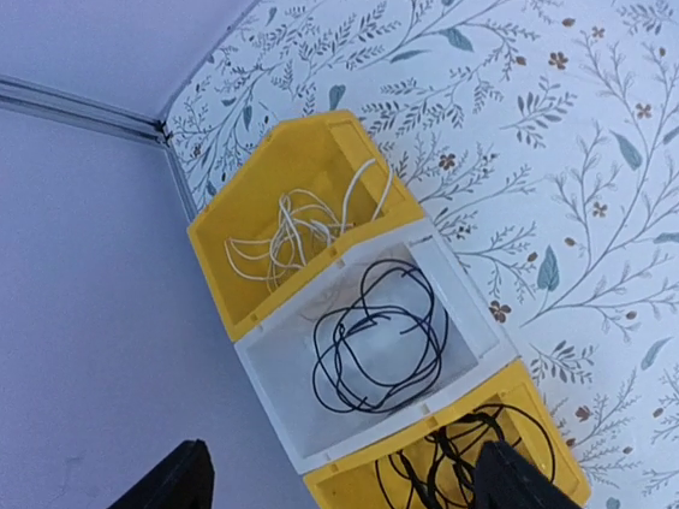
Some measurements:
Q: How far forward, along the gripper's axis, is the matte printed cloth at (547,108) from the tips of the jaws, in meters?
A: 0.238 m
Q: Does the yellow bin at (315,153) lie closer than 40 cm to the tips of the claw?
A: yes
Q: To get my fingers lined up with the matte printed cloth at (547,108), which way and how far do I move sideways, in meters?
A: 0.158 m right
